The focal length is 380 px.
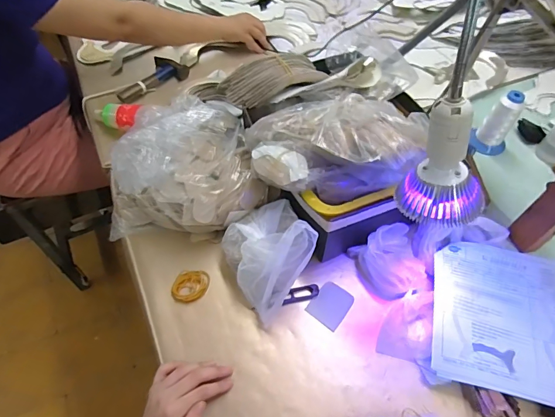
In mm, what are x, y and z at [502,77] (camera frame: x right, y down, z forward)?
(468, -273, 800)

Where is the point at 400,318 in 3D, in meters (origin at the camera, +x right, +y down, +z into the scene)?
(0.175, 0.156, 0.545)

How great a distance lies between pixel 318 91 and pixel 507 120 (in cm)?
33.3

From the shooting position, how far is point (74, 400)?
1094 millimetres

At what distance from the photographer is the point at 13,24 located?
77.5 cm

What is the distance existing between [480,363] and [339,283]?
206 mm

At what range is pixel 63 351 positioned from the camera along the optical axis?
1.149 m

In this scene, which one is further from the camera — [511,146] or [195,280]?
[511,146]

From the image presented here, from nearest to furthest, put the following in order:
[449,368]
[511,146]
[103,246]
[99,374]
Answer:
1. [449,368]
2. [511,146]
3. [99,374]
4. [103,246]

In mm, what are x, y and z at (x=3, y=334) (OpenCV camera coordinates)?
(-821, 379, 1153)

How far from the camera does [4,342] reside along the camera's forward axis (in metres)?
1.147

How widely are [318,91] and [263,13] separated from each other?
0.444m

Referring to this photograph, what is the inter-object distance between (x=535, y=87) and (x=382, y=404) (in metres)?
0.705

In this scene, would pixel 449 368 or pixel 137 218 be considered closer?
pixel 449 368

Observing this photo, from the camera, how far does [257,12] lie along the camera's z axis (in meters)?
0.945

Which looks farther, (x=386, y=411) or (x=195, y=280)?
(x=195, y=280)

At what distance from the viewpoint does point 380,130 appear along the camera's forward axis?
0.517m

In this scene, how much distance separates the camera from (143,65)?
0.833 metres

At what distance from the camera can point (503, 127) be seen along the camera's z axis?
67.0 cm

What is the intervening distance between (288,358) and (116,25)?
0.669 m

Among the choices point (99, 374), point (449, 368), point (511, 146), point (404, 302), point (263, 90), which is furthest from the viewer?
point (99, 374)

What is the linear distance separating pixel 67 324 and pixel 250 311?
893mm

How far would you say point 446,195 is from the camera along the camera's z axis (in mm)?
388
